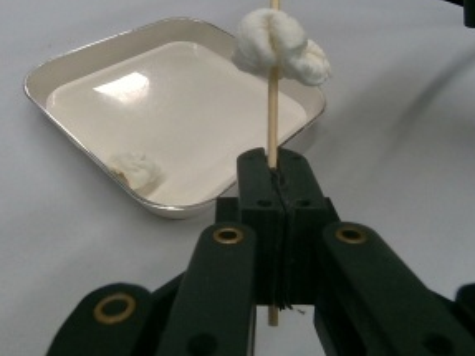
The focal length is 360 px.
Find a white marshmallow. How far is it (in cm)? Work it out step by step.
Pixel: (273, 45)
Edge pixels: (279, 72), (291, 19)
Size in the image = √((291 - 279)² + (72 - 19)²) = 54 px
Actual size ≈ 1.7 cm
Distance = focal length · actual size / size in the image = 360 · 1.7 / 54 = 11.3 cm
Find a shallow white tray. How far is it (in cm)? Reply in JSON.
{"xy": [148, 93], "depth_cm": 24.6}
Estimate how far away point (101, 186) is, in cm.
19.0
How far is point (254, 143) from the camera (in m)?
0.225
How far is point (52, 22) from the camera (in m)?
0.299
